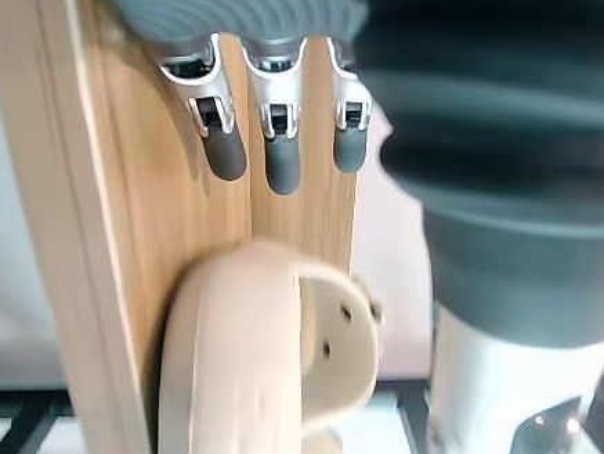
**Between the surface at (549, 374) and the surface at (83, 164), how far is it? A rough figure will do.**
Around 0.09m, point to point.

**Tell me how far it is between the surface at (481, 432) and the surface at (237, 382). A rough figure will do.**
About 0.06m apart.

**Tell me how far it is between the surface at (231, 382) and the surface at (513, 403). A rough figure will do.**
0.07m

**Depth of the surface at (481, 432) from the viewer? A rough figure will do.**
0.09m.

